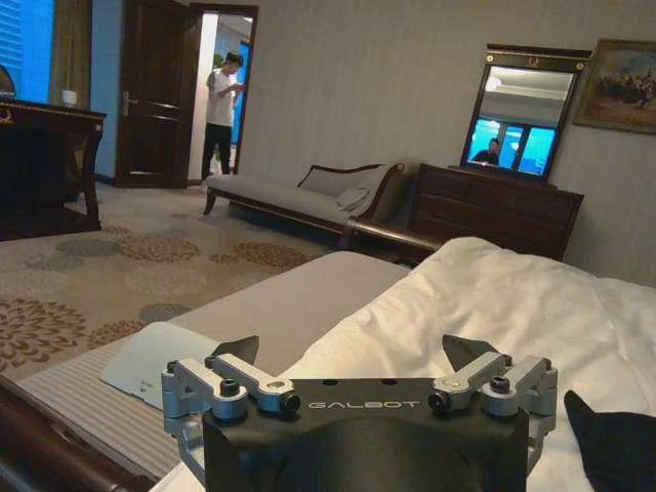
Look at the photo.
**Question:** In three-dimensional space, how far apart are the shirt near 615,446 and pixel 110,44? Roughly is fine. Tell me briefly.
**Answer:** About 484 cm.

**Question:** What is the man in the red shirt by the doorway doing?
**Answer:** The man by the doorway is wearing a white shirt, not red, and is looking at something in his hands.

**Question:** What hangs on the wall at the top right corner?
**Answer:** A framed painting

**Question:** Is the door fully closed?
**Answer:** No, the door is open.

